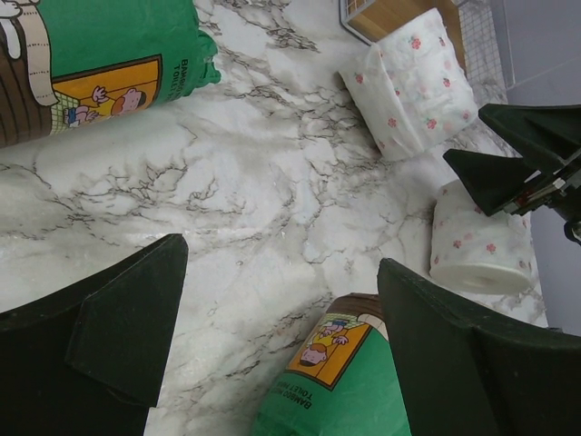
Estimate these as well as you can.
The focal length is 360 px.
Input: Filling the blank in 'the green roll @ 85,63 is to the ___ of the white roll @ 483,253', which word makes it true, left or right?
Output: Left
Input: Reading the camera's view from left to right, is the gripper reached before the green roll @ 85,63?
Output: No
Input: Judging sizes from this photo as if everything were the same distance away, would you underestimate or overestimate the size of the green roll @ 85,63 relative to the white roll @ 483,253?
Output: Overestimate
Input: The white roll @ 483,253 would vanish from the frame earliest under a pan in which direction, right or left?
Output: Left
